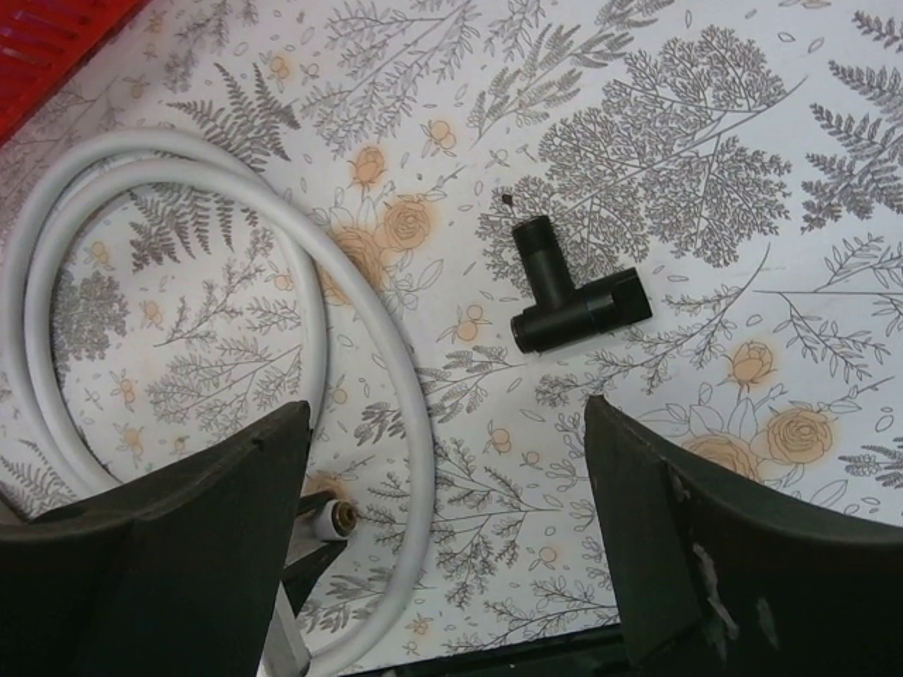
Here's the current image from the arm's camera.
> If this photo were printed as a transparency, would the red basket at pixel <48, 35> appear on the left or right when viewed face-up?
Left.
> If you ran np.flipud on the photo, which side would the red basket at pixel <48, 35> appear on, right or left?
Left.
